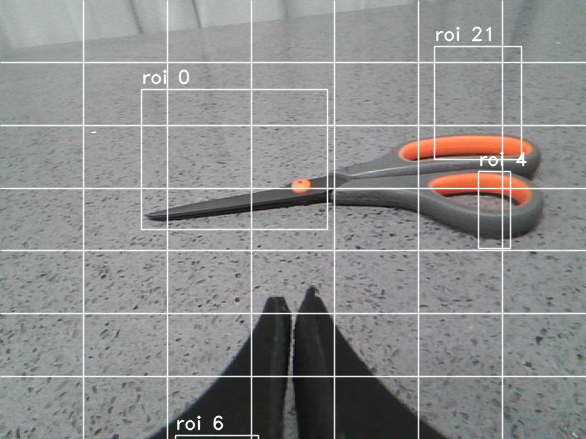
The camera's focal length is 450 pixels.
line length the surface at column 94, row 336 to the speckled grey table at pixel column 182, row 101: 9.4 inches
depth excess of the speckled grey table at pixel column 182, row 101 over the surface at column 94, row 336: 7.7 inches
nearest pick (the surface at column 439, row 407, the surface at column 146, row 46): the surface at column 439, row 407
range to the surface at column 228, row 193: 9.8 inches
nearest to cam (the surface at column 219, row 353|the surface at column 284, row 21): the surface at column 219, row 353
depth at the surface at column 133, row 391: 6.1 inches
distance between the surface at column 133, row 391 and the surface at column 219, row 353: 1.2 inches
